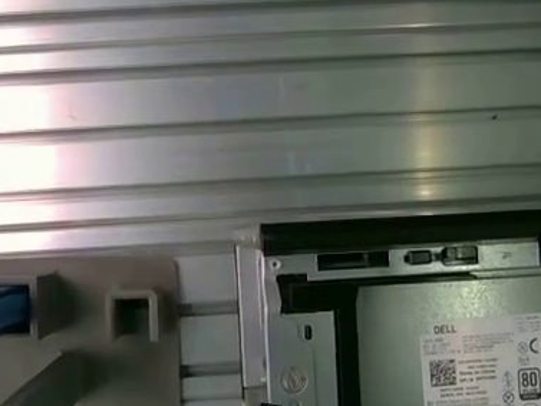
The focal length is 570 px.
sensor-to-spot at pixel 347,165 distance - 38.8 cm.
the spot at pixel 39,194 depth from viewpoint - 36.1 cm.
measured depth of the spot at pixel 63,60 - 36.8 cm.
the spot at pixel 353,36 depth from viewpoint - 39.4 cm.
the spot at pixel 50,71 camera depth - 36.7 cm.
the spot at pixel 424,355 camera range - 22.2 cm.
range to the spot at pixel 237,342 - 37.0 cm.
